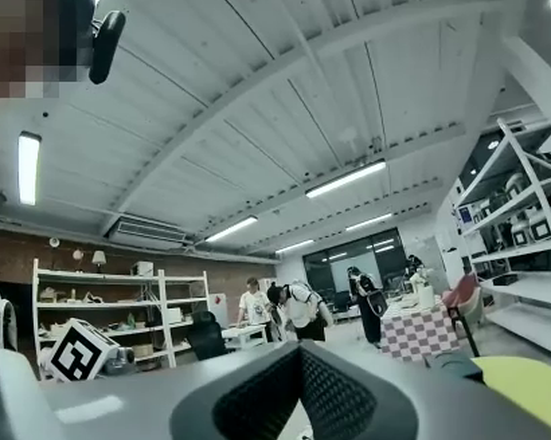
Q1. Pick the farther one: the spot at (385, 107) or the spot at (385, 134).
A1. the spot at (385, 134)

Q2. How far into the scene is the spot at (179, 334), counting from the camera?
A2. 3.53 m

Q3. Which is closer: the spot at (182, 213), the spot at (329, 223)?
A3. the spot at (182, 213)

